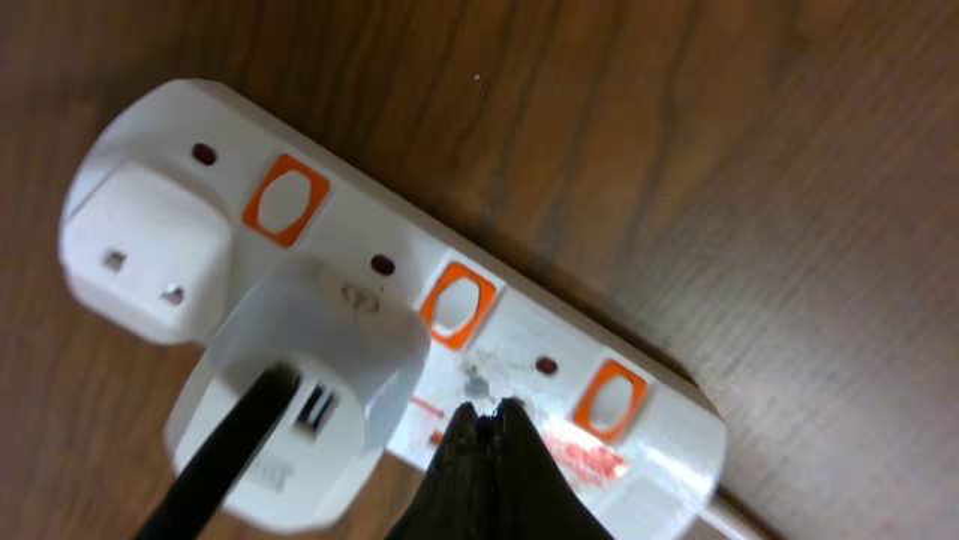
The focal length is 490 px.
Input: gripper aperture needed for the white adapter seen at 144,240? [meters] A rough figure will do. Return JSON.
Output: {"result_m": 0.04}
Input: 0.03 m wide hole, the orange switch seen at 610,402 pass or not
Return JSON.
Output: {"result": true}
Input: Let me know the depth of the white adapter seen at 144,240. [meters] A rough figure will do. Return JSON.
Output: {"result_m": 0.13}
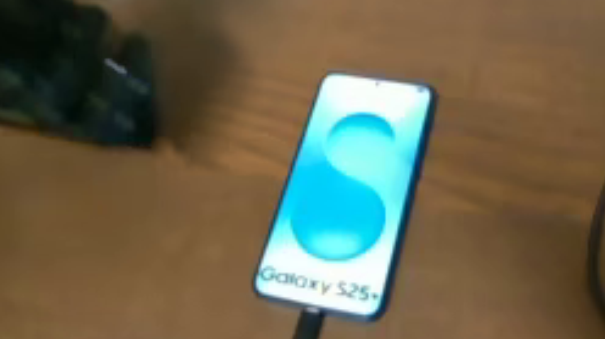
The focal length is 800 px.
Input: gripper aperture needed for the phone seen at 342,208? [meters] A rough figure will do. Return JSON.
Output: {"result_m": 0.07}
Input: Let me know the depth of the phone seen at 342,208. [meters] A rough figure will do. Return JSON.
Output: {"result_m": 0.46}
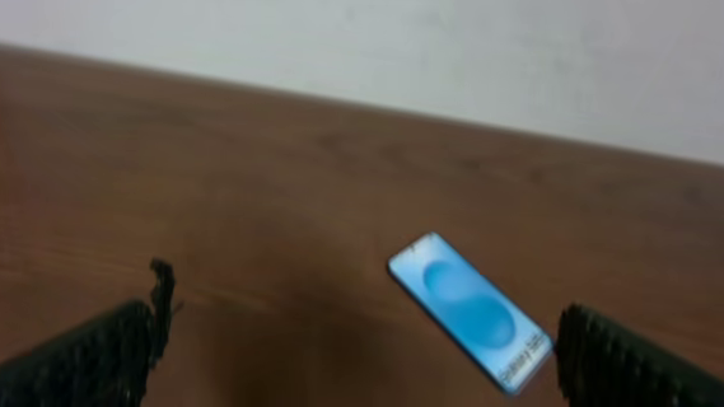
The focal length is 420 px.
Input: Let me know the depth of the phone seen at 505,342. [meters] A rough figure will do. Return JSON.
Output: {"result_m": 0.37}
